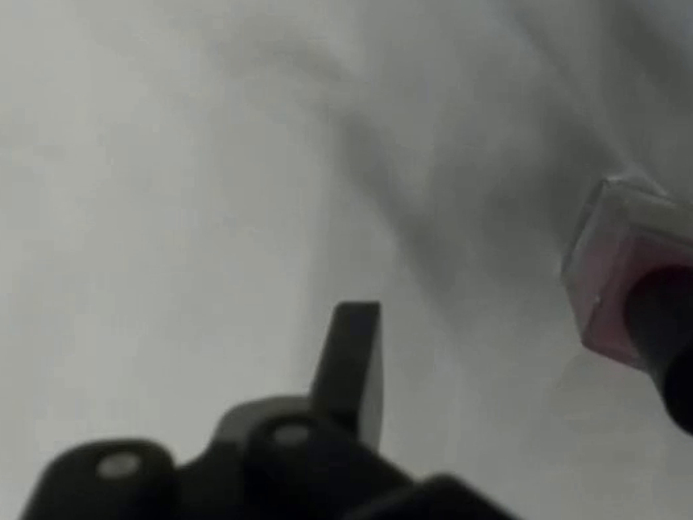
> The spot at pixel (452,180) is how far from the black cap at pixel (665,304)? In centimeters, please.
7 cm.
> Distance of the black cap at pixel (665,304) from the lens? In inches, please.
6 in.
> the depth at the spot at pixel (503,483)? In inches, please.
9 in.
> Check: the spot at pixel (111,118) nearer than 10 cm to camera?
No.
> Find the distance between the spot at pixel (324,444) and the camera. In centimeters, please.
12 cm.
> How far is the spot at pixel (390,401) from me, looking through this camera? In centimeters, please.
23 cm.
